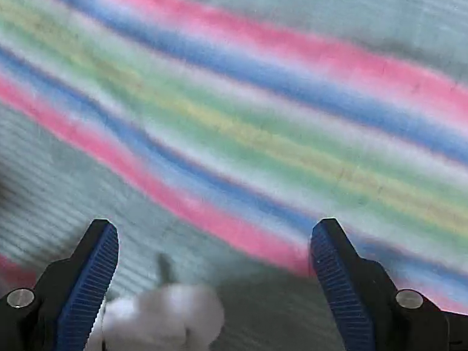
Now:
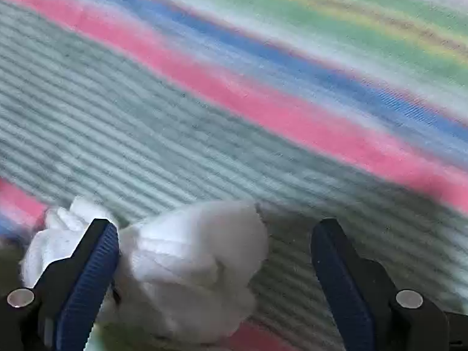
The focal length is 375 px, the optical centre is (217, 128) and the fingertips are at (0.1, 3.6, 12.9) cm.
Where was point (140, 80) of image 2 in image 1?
[120, 189]
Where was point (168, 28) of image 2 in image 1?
[143, 153]
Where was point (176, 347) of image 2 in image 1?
out of view
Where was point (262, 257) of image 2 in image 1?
[219, 327]
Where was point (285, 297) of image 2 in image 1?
out of view
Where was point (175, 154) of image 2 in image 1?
[148, 248]
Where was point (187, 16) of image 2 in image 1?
[158, 146]
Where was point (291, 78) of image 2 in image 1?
[238, 202]
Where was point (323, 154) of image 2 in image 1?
[262, 259]
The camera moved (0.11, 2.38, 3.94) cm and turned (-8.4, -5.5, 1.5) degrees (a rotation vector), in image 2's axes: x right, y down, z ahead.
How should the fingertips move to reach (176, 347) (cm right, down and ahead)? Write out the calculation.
Same point in image 1: out of view, so can't triangulate
Depth by eye ~ 11.0 cm
Right of the camera ~ -1.4 cm
Down from the camera ~ 7.4 cm
From the fingertips = (right, down, depth) - fingertips = (-1.4, 7.4, 11.0) - (0.1, 3.6, 12.9) = (-1.5, 3.8, -1.9) cm
Between the fingers? no
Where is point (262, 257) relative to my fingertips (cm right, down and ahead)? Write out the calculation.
Same point in image 1: (219, 327)
Lens distortion: too large to triangulate
Depth by eye ~ 11.2 cm
Right of the camera ~ 1.4 cm
Down from the camera ~ 4.0 cm
From the fingertips = (right, down, depth) - fingertips = (1.4, 4.0, 11.2) - (0.1, 3.6, 12.9) = (1.3, 0.4, -1.7) cm
Between the fingers? yes
